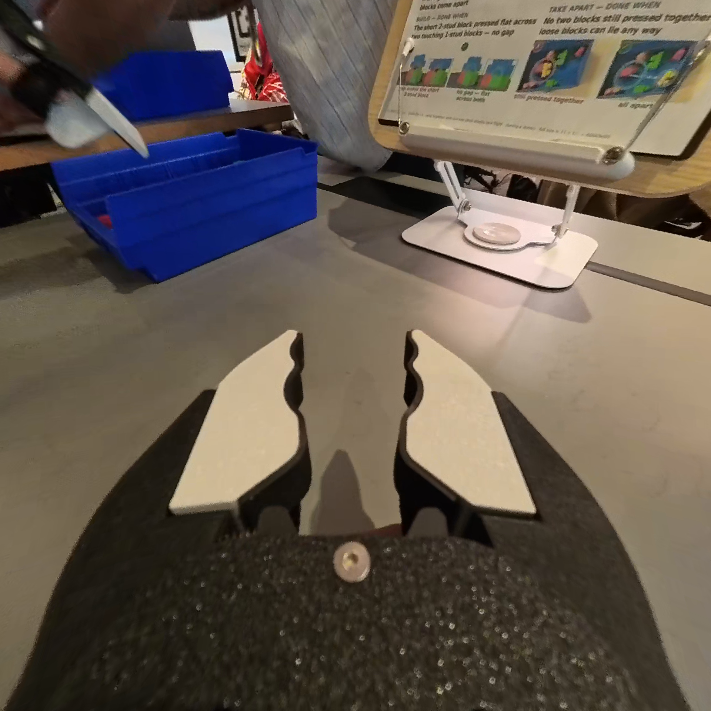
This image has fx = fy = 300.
[INFO] depth of the spot at pixel (x=251, y=377): 9.6 centimetres
[INFO] estimated depth of the spot at pixel (x=82, y=159): 39.9 centimetres
[INFO] nearer the camera, the spot at pixel (x=247, y=681) or the spot at pixel (x=310, y=241): the spot at pixel (x=247, y=681)
[INFO] estimated depth of the spot at pixel (x=650, y=60): 21.9 centimetres
[INFO] more remote of the spot at pixel (x=595, y=379) and the spot at pixel (x=621, y=200): the spot at pixel (x=621, y=200)
[INFO] the spot at pixel (x=247, y=681) to the spot at pixel (x=82, y=159) straight line: 58.8 centimetres
[INFO] Euclidean the spot at pixel (x=251, y=377)–the spot at pixel (x=595, y=379): 27.3 centimetres
